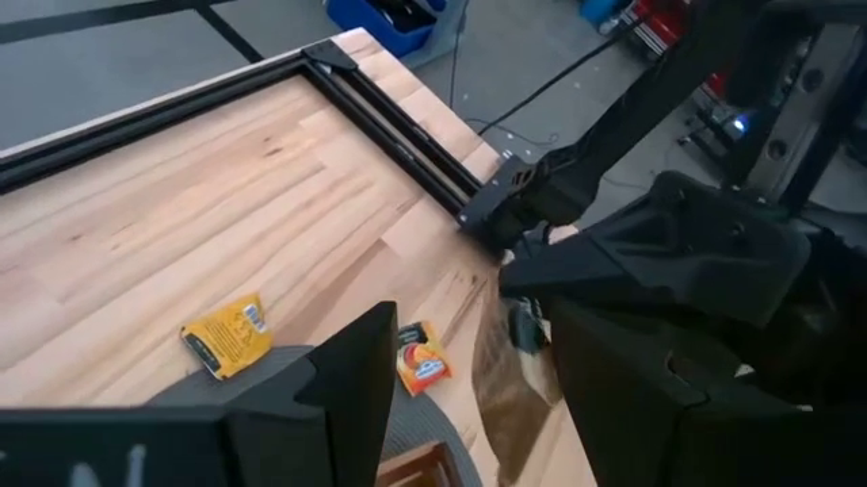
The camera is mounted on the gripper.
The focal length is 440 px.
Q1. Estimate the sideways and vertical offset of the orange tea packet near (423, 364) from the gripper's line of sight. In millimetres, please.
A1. left 26 mm, then down 227 mm

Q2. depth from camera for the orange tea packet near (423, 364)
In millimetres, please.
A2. approx. 477 mm

